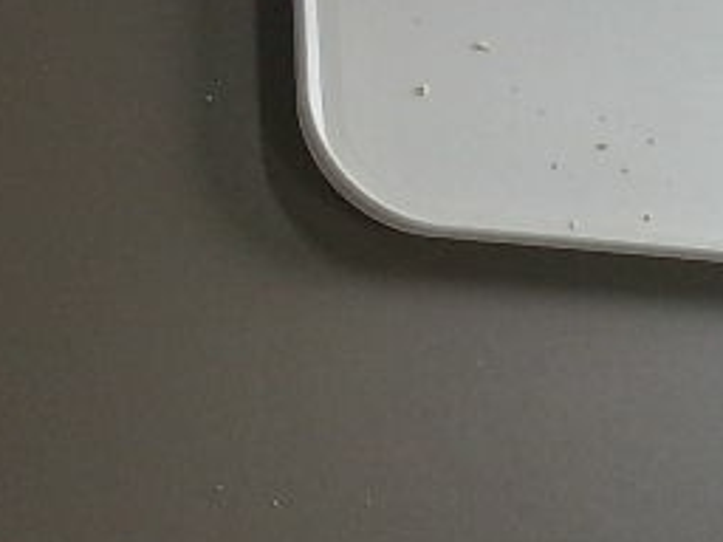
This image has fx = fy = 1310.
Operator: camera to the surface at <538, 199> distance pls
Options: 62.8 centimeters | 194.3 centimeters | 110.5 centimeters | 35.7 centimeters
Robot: 35.7 centimeters
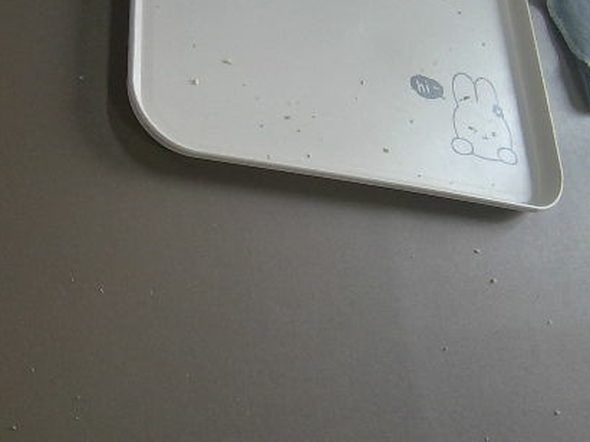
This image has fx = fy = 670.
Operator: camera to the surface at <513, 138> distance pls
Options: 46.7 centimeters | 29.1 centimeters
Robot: 46.7 centimeters
